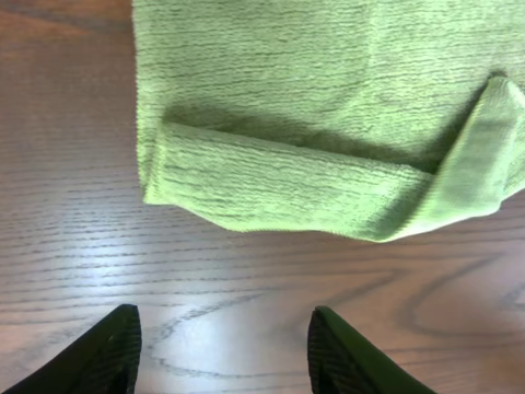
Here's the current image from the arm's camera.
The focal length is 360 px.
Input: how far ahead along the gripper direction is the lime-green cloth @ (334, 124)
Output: 16.0cm or so.
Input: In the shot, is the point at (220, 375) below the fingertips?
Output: Yes.
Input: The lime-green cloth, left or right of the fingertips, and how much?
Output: Close to 7.4cm to the right.
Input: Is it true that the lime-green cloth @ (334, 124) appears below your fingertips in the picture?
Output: No.
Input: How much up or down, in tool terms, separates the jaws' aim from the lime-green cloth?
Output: 1.3cm up relative to the gripper axis.
